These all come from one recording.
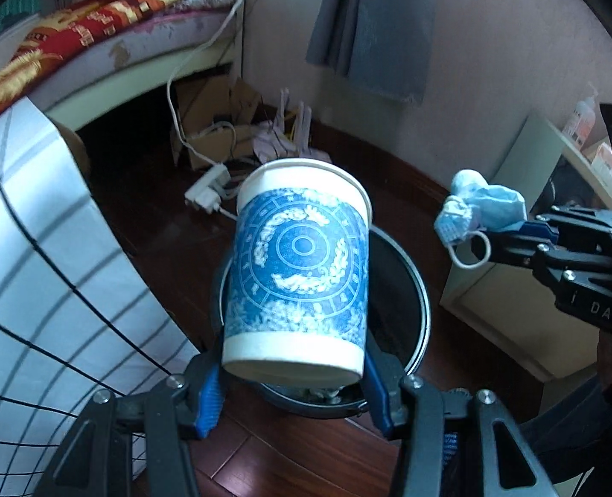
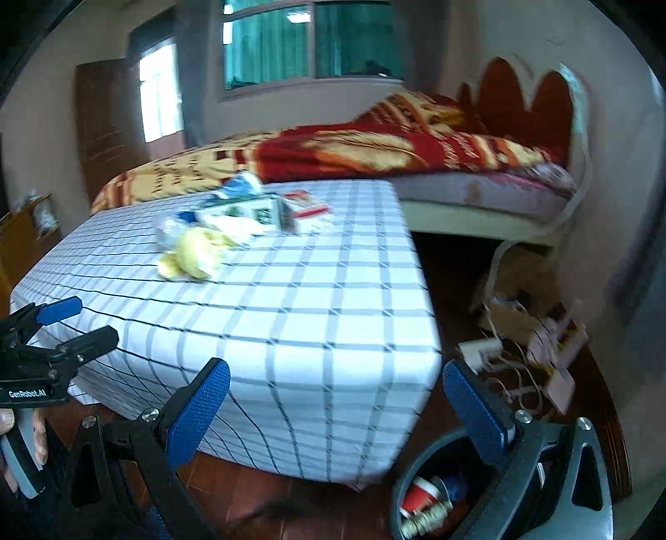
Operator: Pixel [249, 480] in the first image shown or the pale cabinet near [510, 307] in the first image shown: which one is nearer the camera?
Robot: pixel [249, 480] in the first image shown
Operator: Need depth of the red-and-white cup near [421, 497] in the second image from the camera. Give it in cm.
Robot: 33.3 cm
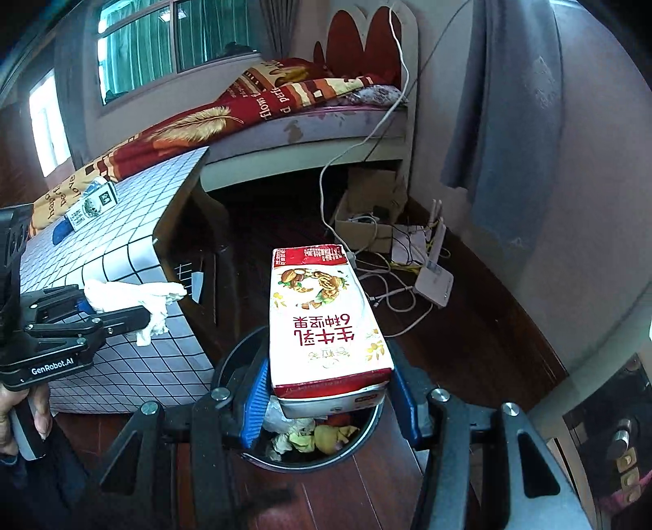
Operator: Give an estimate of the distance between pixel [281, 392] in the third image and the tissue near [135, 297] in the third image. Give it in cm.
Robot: 14.5 cm
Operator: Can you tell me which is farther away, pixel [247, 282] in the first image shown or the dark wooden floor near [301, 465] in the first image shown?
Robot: the dark wooden floor near [301, 465] in the first image shown
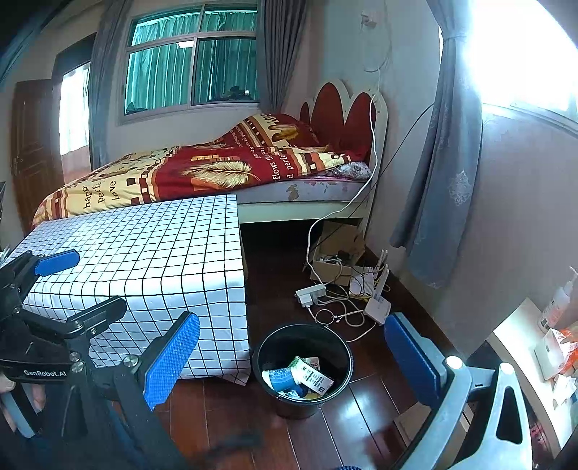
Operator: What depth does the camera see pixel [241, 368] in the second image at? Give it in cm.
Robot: 19.3 cm
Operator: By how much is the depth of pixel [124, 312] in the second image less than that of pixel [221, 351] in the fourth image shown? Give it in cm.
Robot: 27.0 cm
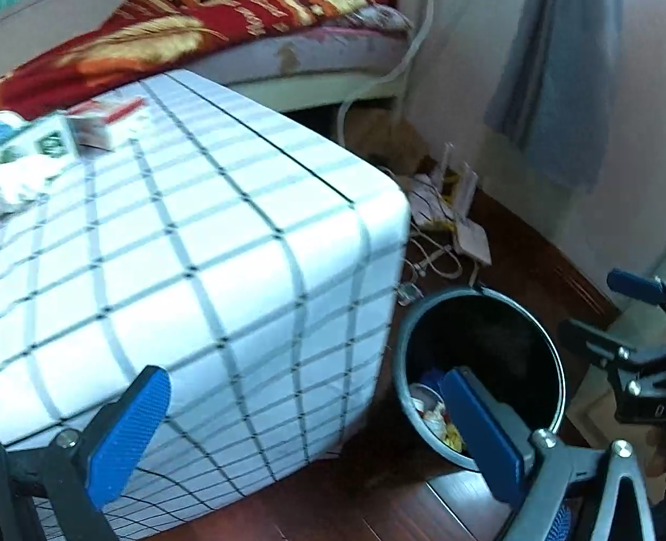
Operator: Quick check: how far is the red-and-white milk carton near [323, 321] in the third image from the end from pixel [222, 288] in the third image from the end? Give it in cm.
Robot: 63.2 cm
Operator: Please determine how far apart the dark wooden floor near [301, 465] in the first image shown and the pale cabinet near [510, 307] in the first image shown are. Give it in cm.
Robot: 50.6 cm
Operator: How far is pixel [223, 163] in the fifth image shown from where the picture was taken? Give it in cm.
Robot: 20.6 cm
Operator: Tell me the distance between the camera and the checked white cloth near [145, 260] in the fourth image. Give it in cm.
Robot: 44.4 cm
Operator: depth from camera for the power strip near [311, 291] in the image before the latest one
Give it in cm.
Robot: 95.9 cm
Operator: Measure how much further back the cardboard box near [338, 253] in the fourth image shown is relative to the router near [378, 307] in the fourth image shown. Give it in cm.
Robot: 34.0 cm
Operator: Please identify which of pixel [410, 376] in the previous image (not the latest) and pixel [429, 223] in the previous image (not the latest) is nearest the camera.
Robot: pixel [410, 376] in the previous image (not the latest)
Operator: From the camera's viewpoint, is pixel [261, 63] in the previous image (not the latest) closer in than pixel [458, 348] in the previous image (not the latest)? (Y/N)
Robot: N
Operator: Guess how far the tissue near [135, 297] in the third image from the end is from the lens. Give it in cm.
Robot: 14.9 cm
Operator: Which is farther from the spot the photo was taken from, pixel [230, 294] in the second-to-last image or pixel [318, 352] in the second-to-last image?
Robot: pixel [318, 352] in the second-to-last image
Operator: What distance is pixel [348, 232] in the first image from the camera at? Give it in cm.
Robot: 10.1 cm
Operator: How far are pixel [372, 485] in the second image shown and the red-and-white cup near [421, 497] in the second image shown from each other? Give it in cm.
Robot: 12.0 cm
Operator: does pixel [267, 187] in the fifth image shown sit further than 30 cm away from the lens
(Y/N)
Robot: N
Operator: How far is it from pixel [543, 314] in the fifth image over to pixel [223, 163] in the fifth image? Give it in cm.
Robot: 82.2 cm
